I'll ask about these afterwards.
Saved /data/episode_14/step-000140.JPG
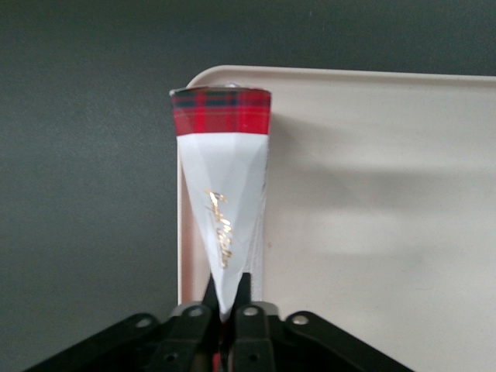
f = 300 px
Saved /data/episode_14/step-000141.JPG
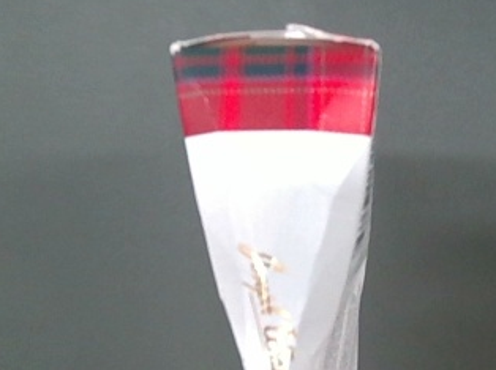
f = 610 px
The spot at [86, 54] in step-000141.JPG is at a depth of 17.1 inches.
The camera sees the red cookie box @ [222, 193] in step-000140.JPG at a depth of 4.9 inches.
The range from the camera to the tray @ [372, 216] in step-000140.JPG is 9.0 inches.
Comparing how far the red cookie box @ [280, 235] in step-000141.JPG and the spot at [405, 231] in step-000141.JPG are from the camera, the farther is the spot at [405, 231] in step-000141.JPG.
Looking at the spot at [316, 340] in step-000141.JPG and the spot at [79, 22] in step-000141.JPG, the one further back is the spot at [79, 22] in step-000141.JPG.
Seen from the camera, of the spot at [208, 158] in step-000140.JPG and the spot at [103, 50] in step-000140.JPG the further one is the spot at [103, 50] in step-000140.JPG.
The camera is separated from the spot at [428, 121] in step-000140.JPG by 8.6 inches.
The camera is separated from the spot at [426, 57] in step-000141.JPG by 15.6 inches.
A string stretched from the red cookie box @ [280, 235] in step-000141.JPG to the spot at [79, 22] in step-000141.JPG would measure 13.4 inches.
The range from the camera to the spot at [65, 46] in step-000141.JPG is 17.2 inches.
